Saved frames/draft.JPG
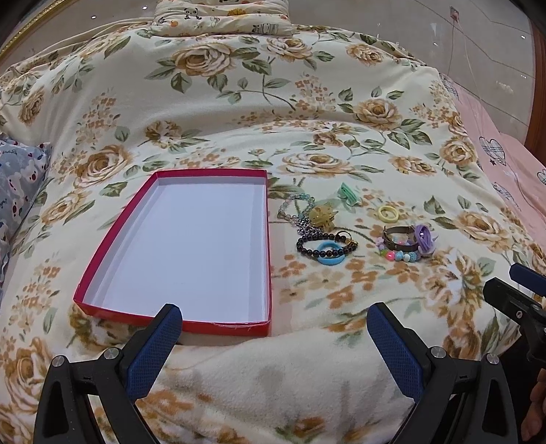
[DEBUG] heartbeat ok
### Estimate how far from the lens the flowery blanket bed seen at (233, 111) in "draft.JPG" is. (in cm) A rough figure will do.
57 cm

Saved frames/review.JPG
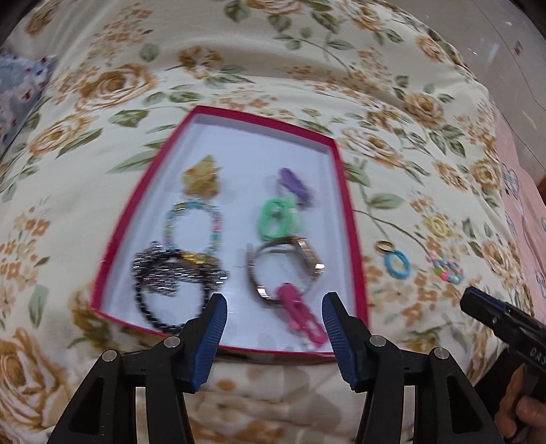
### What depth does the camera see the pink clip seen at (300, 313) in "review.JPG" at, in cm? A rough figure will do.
16 cm

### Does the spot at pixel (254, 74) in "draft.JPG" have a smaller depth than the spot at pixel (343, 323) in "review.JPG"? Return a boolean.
False

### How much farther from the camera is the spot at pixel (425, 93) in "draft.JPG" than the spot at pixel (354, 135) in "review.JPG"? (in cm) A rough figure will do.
21 cm

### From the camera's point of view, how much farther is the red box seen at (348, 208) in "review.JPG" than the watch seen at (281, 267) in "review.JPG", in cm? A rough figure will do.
4 cm

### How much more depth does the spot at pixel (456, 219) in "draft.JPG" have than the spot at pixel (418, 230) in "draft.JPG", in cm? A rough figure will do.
7 cm

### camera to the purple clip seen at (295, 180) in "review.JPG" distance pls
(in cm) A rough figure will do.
25 cm

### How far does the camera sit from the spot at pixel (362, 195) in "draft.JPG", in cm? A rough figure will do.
37 cm

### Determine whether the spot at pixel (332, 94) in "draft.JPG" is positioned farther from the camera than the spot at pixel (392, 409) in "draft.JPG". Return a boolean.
True

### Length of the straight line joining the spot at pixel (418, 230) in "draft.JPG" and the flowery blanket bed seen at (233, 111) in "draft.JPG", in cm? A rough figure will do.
54 cm

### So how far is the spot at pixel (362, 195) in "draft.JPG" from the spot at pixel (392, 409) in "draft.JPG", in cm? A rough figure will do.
33 cm

